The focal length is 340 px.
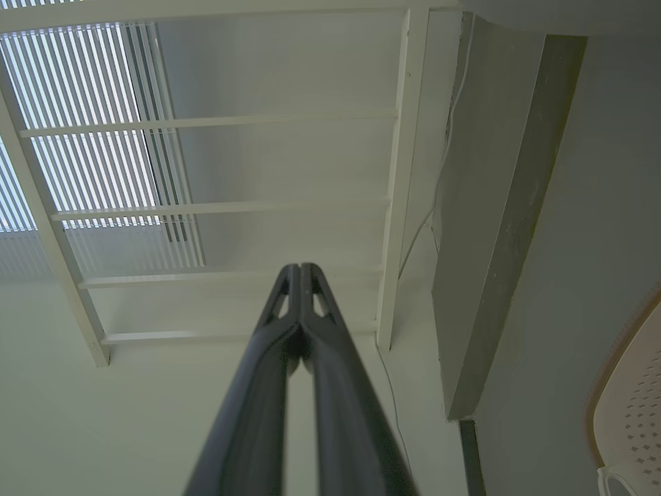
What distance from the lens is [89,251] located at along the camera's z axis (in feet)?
3.225

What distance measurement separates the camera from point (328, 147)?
0.922 metres

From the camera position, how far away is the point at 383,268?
843mm

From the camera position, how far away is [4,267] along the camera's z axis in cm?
99.3

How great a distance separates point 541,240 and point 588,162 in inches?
6.44

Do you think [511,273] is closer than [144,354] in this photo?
Yes

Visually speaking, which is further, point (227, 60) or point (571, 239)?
point (227, 60)

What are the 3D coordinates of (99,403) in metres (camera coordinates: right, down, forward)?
(-0.643, 0.437, 0.864)

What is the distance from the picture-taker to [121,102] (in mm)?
718

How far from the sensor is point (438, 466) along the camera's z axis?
2.969ft

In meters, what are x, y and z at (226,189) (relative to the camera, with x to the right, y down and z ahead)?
(-0.299, -0.168, 0.942)

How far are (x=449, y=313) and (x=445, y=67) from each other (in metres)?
0.593

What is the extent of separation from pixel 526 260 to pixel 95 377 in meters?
1.125

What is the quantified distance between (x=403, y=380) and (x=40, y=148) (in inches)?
42.32

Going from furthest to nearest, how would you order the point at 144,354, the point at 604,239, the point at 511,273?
the point at 144,354, the point at 511,273, the point at 604,239

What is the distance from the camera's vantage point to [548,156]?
1.992ft

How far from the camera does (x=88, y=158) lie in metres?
0.775

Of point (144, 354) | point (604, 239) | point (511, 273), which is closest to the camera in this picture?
point (604, 239)

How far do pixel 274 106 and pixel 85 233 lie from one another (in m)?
0.695

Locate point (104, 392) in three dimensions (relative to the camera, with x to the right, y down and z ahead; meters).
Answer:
(-0.636, 0.410, 0.876)

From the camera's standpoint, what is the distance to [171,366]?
91.7 cm

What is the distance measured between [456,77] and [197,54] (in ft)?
1.990

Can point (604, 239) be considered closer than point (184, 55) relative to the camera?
Yes
